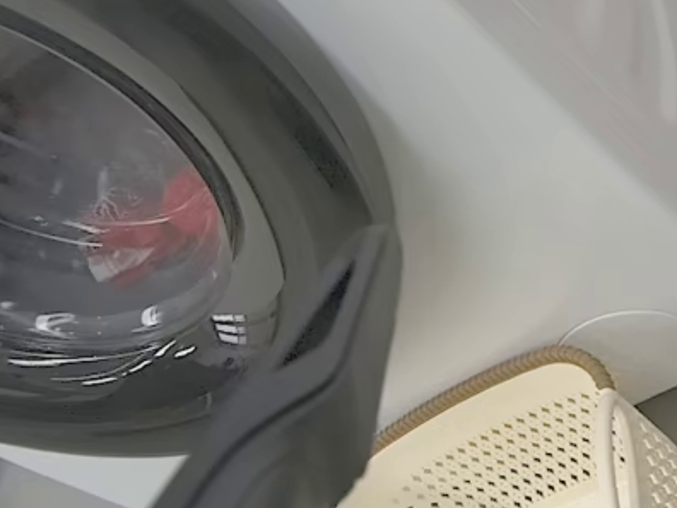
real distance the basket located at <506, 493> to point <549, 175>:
13 inches
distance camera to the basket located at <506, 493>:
28 inches
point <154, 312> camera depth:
26 inches
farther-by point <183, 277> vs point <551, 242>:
6 inches
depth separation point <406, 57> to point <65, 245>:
11 inches
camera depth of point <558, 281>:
22 inches
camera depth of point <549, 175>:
19 inches
